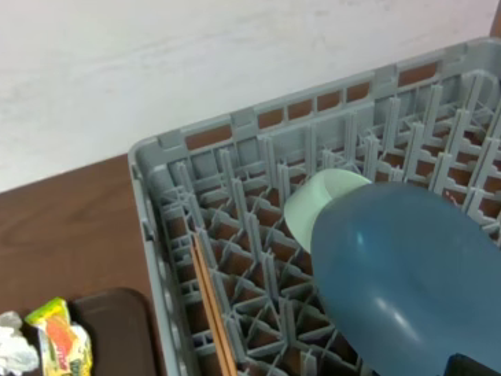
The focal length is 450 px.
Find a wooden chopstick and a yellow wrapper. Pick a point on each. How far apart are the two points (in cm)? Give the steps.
Wooden chopstick: pixel (210, 306), depth ≈ 46.8 cm
Yellow wrapper: pixel (65, 339), depth ≈ 48.6 cm
Difference across the image ≈ 16.4 cm
Depth difference = 48.6 - 46.8 = 1.8 cm
Distance = √(difference across the image² + depth difference²) = √(16.4² + 1.8²) = 16.5 cm
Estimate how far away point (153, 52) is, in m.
0.59
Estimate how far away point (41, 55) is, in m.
0.56
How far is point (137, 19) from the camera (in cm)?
55.6
